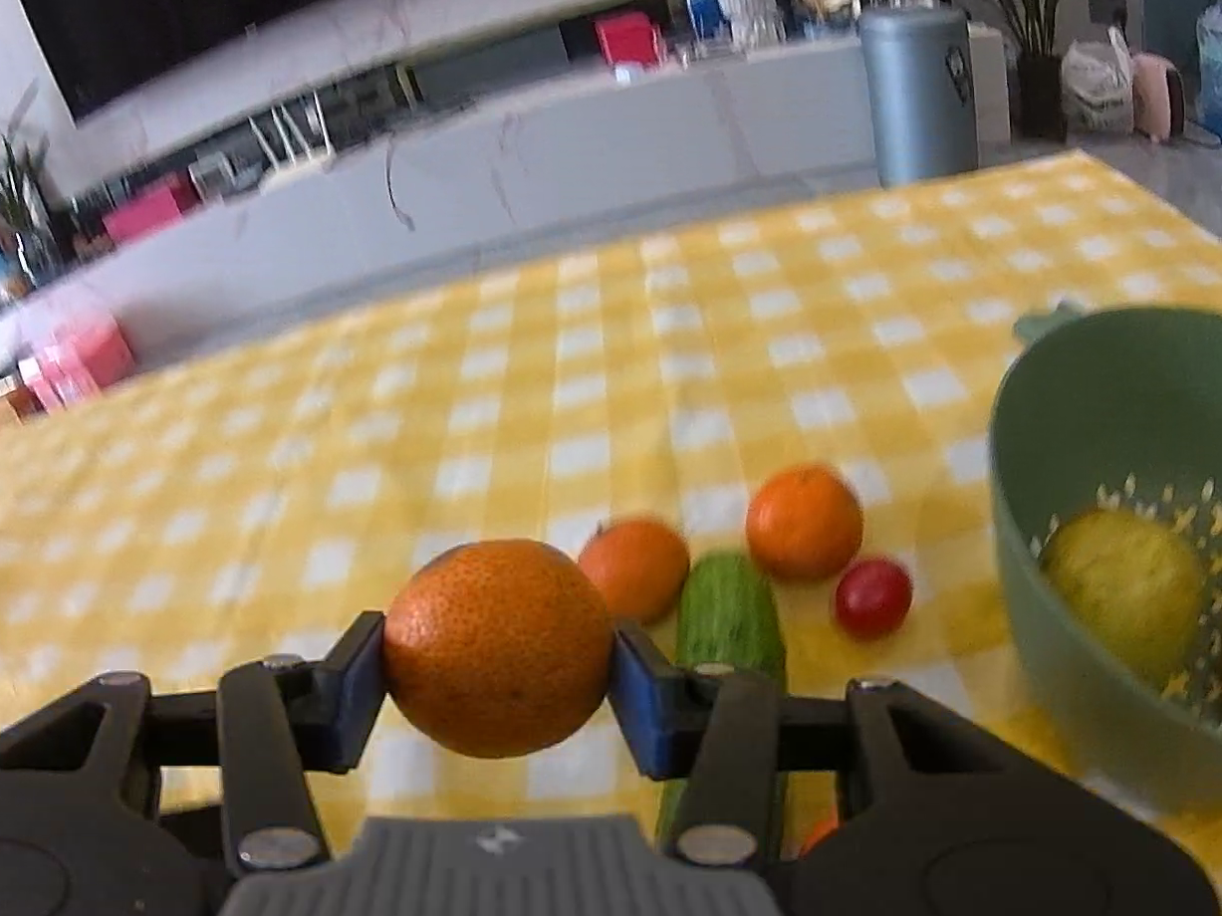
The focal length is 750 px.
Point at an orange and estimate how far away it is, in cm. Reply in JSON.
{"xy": [499, 647], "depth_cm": 11.2}
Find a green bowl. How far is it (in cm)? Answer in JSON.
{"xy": [1040, 503], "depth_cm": 22.6}
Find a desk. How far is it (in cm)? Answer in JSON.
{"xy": [412, 403], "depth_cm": 45.3}
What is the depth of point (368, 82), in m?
1.696
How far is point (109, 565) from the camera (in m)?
0.421
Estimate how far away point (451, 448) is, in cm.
40.5
